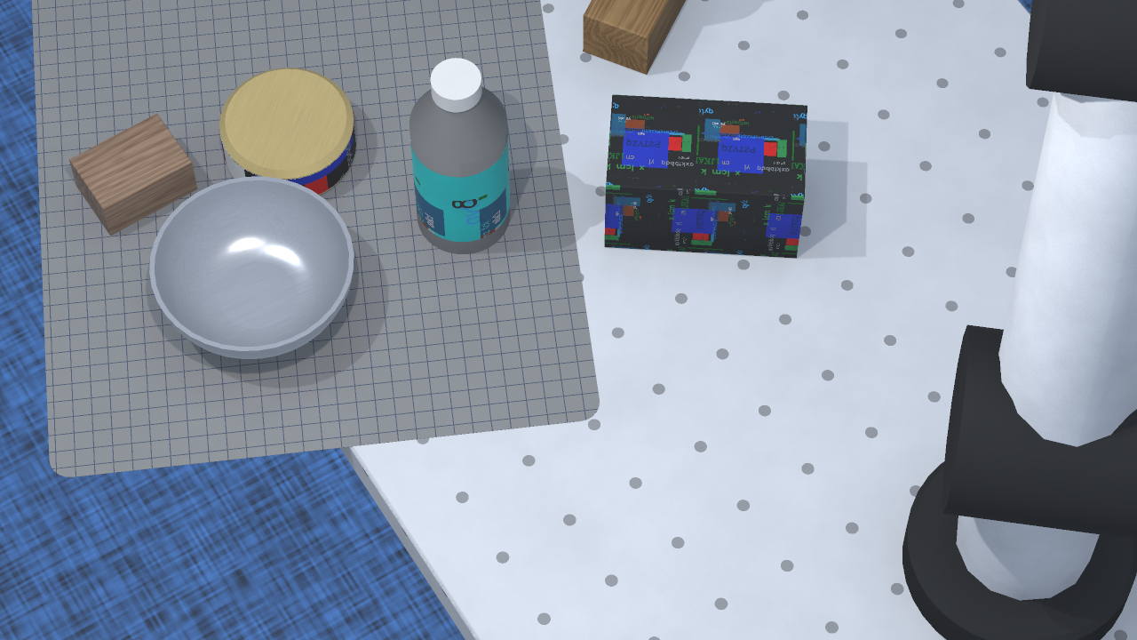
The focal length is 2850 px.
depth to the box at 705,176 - 1.7 metres
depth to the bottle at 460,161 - 1.7 metres
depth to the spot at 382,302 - 1.8 metres
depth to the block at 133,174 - 1.8 metres
